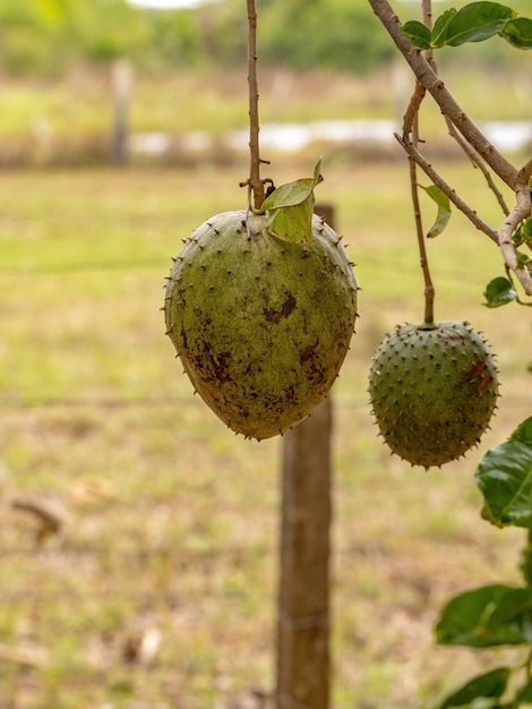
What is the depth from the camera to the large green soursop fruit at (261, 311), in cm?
180.0
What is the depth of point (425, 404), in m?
1.953
